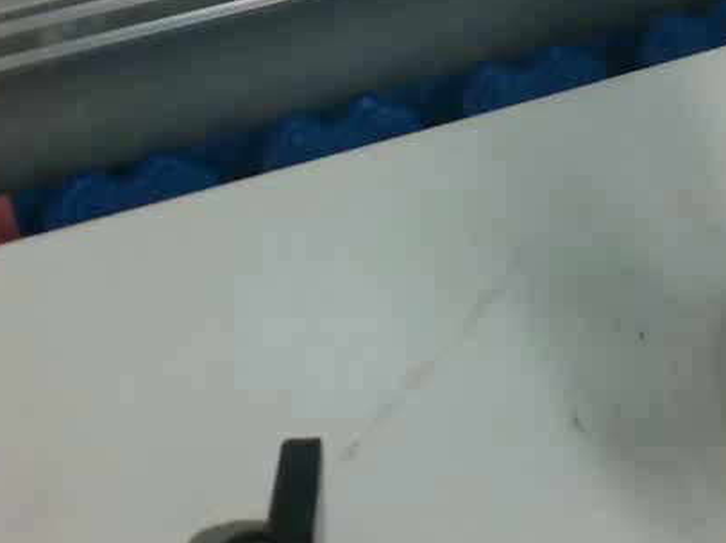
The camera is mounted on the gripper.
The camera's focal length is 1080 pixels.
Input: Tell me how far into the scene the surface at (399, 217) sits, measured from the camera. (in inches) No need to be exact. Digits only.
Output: 20
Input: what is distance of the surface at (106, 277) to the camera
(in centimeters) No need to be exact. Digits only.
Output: 49
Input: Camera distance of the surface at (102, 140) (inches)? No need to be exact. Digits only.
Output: 27
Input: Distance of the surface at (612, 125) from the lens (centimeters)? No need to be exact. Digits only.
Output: 55
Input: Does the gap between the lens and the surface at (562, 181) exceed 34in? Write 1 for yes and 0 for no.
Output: 0
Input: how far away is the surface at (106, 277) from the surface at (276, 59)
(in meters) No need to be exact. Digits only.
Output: 0.24
